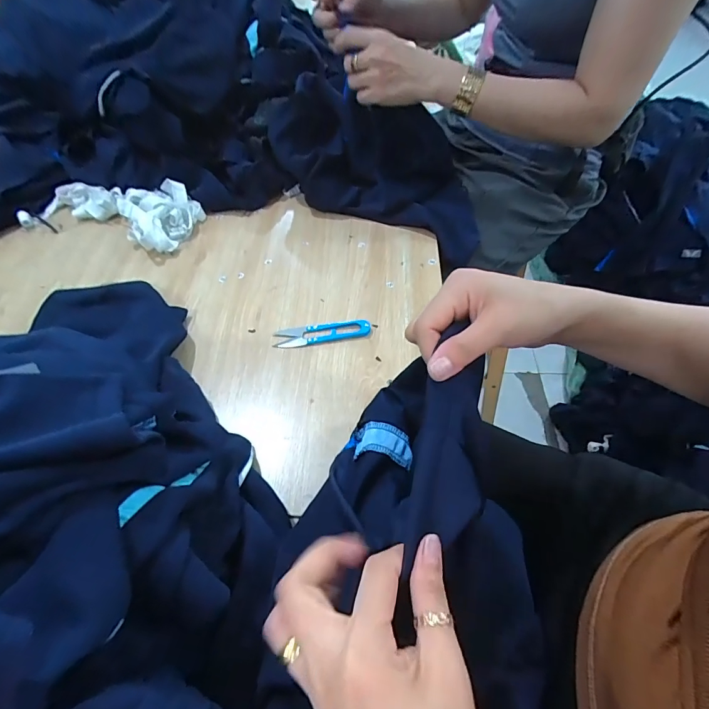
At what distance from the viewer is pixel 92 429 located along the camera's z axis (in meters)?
0.216

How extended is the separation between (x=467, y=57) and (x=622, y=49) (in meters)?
2.251

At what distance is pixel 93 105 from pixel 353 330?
22.94 inches

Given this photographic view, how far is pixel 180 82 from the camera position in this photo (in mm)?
628

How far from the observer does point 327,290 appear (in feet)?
1.736

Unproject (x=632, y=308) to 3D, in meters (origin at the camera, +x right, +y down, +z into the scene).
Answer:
(0.196, -0.033, 0.273)

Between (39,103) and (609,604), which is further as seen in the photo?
(39,103)

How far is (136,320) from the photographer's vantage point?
48.1cm

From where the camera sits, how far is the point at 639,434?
1083mm

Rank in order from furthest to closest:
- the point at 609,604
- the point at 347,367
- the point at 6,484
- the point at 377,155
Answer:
the point at 377,155
the point at 347,367
the point at 609,604
the point at 6,484

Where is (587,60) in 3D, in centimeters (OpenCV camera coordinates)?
(26.6, -33.7, 44.2)

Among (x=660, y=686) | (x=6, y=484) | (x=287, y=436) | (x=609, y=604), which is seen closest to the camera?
(x=6, y=484)

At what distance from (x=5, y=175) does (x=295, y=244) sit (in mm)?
506

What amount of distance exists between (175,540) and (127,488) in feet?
0.145

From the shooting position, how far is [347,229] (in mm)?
601

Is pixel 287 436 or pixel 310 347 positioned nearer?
pixel 287 436

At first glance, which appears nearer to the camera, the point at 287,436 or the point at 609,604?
the point at 609,604

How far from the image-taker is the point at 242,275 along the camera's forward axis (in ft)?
1.813

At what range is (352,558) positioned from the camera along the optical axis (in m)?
0.217

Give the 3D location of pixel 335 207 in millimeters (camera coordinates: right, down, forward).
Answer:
(-31, -235, 617)

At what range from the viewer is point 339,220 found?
0.614 meters

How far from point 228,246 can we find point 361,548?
0.496 metres

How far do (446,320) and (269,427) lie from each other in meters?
0.246
